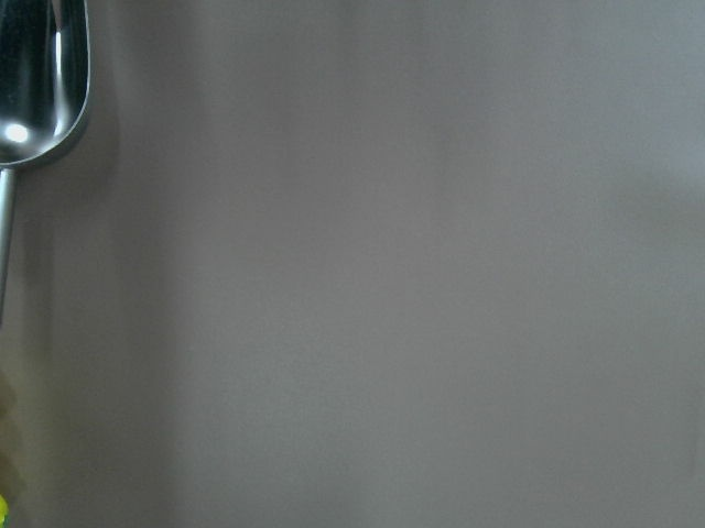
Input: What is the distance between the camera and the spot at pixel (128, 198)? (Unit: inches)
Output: 13.3 inches
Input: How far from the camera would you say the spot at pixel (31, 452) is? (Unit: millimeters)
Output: 357 millimeters
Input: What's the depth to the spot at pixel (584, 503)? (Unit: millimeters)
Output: 396 millimeters
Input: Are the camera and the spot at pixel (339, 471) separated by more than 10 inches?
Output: yep
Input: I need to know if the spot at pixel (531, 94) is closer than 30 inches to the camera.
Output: yep
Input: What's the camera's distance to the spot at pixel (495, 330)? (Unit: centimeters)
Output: 37.1 centimeters
